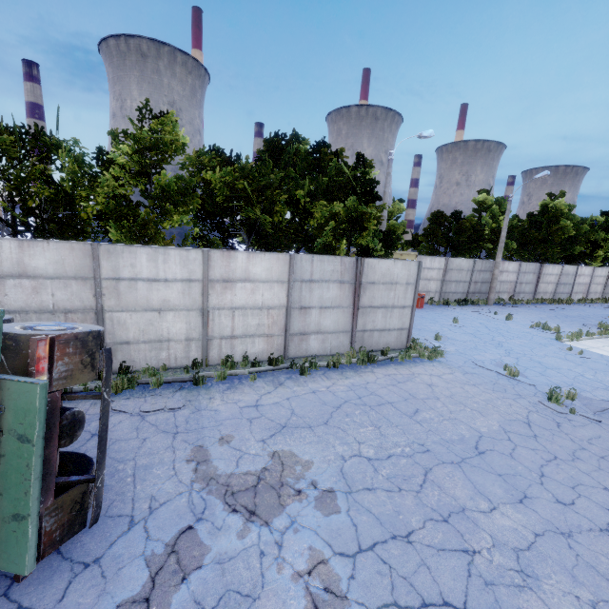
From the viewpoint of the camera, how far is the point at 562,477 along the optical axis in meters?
6.06

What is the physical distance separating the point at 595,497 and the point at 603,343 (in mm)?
15121

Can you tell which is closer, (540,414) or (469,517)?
(469,517)

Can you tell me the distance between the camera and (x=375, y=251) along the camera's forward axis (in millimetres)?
13898

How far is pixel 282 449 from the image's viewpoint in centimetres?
624

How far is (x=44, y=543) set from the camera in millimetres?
3729

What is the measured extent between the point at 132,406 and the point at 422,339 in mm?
12286

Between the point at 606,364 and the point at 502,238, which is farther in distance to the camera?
the point at 502,238

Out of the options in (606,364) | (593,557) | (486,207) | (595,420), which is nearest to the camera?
(593,557)

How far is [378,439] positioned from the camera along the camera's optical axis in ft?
22.4

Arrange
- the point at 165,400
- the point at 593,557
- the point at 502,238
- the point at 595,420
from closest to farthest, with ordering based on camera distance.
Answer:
the point at 593,557 → the point at 165,400 → the point at 595,420 → the point at 502,238

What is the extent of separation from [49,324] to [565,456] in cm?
1023

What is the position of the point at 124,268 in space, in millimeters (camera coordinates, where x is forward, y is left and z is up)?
(8320, 4927, 975)

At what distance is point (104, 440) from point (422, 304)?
2123 centimetres

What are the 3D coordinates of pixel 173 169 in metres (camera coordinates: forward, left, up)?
(72.00, 30.94, 31.84)

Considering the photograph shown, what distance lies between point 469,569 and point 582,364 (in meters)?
12.8

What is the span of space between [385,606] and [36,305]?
9.58 meters

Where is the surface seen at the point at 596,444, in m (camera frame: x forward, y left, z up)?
(7.22, -6.92, -3.33)

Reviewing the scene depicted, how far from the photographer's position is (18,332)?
3494 mm

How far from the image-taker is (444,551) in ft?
14.4

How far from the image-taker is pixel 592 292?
109 ft

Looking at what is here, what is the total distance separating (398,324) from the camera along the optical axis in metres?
12.6

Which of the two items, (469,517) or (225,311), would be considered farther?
(225,311)
